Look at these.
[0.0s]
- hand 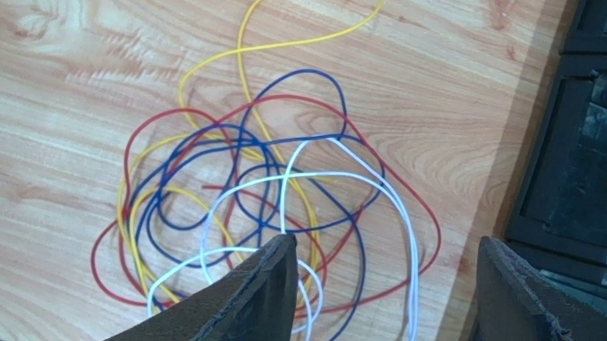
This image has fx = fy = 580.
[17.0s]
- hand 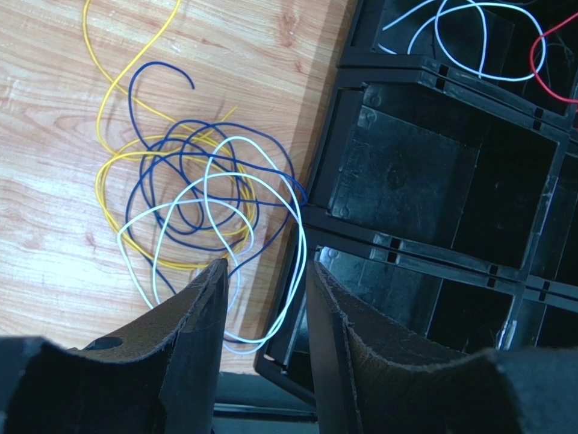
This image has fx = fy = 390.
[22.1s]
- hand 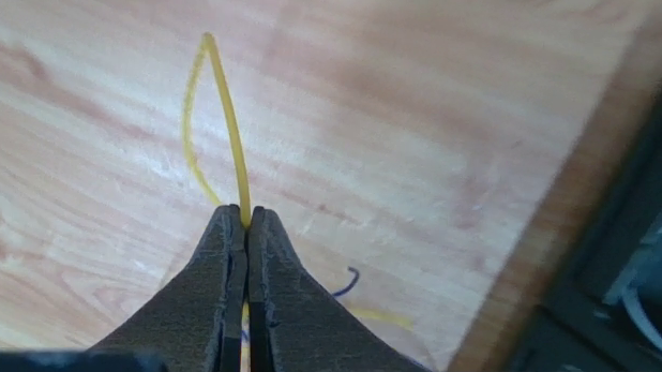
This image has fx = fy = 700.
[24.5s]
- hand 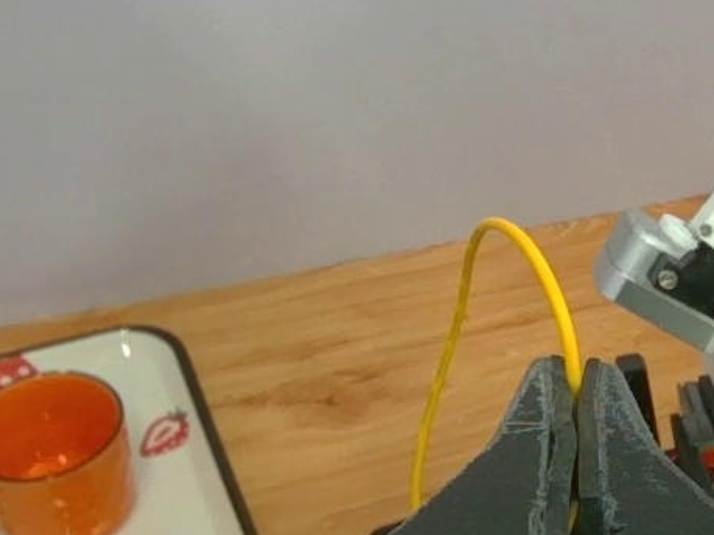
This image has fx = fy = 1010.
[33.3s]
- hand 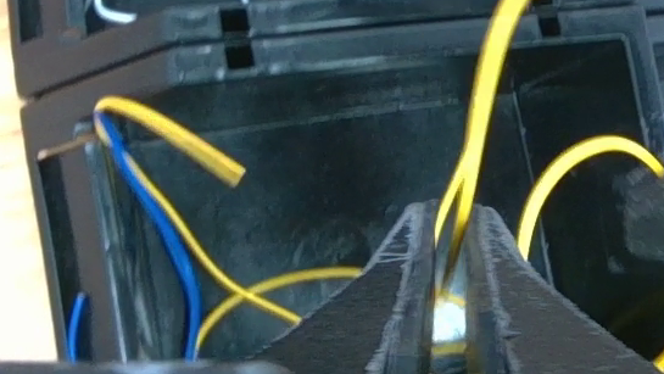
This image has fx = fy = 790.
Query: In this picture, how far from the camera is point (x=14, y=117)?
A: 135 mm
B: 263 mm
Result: B
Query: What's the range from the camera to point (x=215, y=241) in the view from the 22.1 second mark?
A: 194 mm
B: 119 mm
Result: B
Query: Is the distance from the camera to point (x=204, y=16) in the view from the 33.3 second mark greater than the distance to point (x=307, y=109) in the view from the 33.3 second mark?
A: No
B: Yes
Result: A
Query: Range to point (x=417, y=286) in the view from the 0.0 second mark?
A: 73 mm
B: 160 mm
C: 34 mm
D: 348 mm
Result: D
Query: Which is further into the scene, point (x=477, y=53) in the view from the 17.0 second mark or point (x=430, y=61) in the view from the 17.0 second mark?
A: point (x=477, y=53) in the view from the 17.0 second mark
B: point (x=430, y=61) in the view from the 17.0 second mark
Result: A
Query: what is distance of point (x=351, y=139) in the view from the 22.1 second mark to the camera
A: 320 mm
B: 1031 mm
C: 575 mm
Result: A
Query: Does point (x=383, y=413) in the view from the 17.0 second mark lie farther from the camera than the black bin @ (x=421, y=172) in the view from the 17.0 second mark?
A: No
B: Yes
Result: A
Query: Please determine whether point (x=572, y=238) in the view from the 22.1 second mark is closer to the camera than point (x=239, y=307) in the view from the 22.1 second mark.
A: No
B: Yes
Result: A
